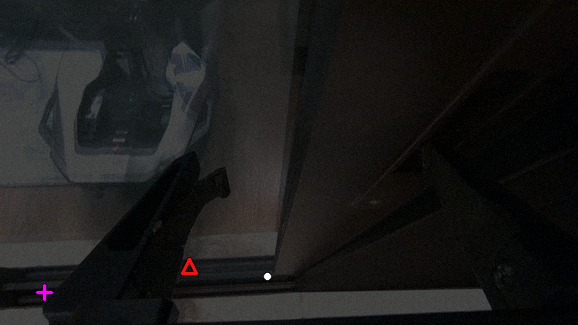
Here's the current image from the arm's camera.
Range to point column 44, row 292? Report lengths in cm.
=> About 97.5 cm.
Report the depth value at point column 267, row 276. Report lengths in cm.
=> About 102.4 cm.
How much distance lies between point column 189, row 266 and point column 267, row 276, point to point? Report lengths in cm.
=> About 27.4 cm.
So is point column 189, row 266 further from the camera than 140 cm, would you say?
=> No.
